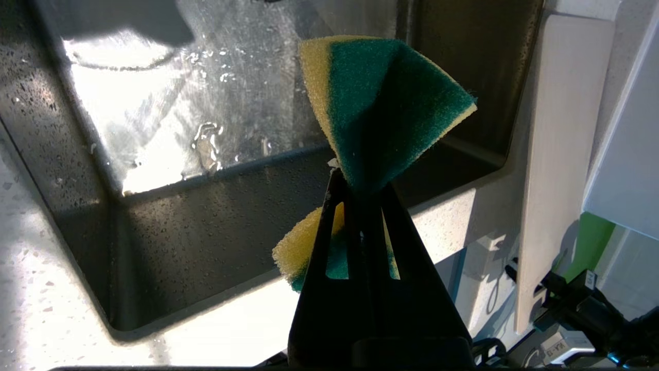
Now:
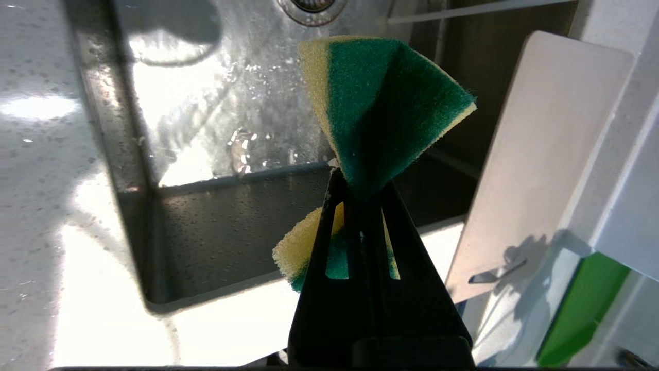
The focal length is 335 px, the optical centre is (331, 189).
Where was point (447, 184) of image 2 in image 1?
[431, 160]
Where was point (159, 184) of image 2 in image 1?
[122, 193]
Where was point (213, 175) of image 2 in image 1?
[181, 176]
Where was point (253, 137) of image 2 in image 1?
[220, 130]
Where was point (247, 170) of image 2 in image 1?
[218, 166]
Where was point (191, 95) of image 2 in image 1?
[144, 92]
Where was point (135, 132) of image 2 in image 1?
[83, 139]
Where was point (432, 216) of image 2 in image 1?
[422, 196]
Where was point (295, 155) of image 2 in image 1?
[269, 145]
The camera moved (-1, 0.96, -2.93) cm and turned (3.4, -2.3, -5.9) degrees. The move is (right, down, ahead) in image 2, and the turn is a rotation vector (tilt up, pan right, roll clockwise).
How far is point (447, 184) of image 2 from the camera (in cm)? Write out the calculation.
Match in image 1: (431, 160)
Lens distortion: small
With the camera's turn undone = (431, 160) rotated by (-3.4, 2.3, 5.9) degrees = (447, 191)
Disparity in y = 191 − 184 = 7 px, too small to triangulate
Depth ≈ 52.3 cm
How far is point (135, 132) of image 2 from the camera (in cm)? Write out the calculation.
Match in image 1: (83, 139)
Lens distortion: small
With the camera's turn undone = (83, 139) rotated by (-3.4, 2.3, 5.9) degrees = (110, 137)
Disparity in x = 110 − 135 = -25 px
Pixels from centre = 110 − 331 = -221 px
Depth = (focal length × move right − pixels from centre × move ahead) / disparity = (335 × (-1) − (-221) × (-2.93)) / (-25) = (-335 − 647.53) / (-25) = -982.53 / (-25) = 39.3 cm
